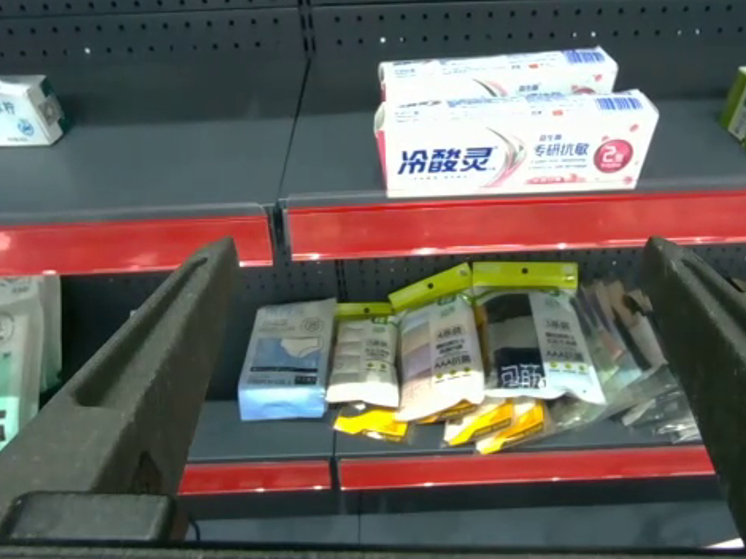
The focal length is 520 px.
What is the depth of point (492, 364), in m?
0.686
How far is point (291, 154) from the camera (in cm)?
43.2
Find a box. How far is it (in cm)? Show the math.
Position in the image: (537, 143)
Edge pixels: (380, 148), (650, 139)
Size in pixels = sqrt((650 - 380)^2 + (148 - 139)^2) = 270 px
Physical size: about 18.1 cm
Depth = focal length * physical size / size in pixels = 520 * 18.1 / 270 = 34.9 cm
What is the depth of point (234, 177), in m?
0.409
